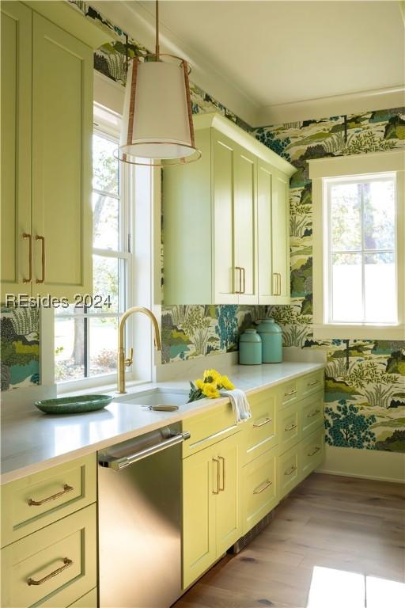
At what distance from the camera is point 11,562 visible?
1.48 metres

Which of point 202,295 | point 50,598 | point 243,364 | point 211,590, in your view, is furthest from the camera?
point 243,364

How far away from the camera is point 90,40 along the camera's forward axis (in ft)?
7.46

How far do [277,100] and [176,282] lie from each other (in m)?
1.98

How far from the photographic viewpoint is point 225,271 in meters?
3.44

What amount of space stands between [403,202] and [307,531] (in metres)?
2.47

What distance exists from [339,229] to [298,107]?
3.34 ft

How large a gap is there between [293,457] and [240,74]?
8.57 ft

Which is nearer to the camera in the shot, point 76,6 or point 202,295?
point 76,6

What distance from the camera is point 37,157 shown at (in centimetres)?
201

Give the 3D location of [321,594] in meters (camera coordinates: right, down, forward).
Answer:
(0.53, 1.29, 2.55)

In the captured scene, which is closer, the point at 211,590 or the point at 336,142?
the point at 211,590

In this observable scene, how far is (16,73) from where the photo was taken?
1931 mm

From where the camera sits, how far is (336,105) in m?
4.43

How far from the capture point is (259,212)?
157 inches

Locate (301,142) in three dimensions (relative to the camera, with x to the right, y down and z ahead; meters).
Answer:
(0.80, -1.30, 4.62)

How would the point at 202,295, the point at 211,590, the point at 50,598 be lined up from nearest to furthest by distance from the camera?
the point at 50,598 → the point at 211,590 → the point at 202,295

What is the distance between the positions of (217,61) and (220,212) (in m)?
1.08

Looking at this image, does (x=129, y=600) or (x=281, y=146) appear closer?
(x=129, y=600)

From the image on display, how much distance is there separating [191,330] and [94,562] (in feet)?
6.59

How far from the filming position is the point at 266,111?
15.3ft

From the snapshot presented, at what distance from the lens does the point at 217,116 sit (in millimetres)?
3230

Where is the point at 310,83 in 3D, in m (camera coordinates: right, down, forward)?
(0.78, -1.59, 4.14)
